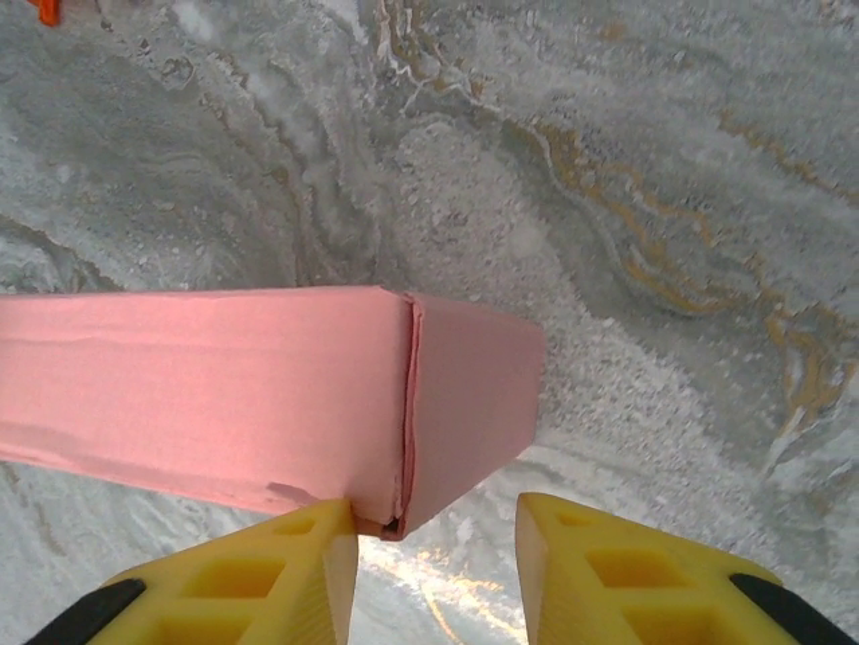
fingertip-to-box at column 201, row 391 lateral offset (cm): left by 4.7
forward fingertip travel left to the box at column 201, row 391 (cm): 1.9
